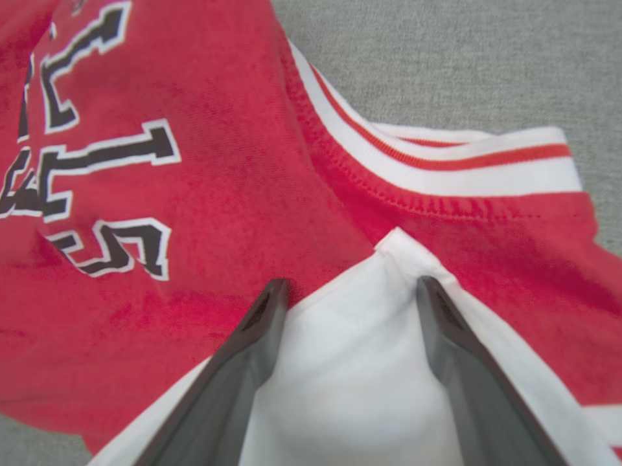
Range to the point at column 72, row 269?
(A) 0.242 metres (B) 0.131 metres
(B)
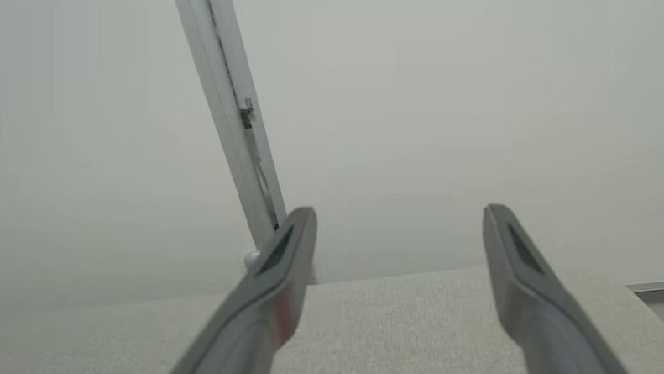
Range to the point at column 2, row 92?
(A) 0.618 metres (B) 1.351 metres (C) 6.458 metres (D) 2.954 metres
(A)
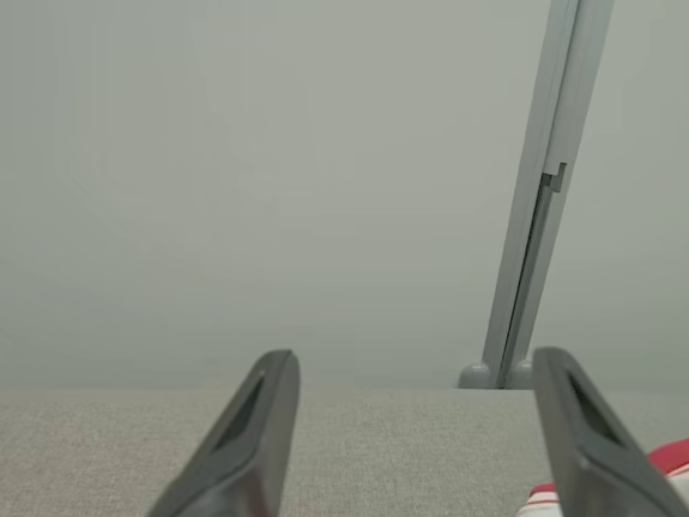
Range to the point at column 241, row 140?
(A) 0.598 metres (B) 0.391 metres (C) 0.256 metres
(A)
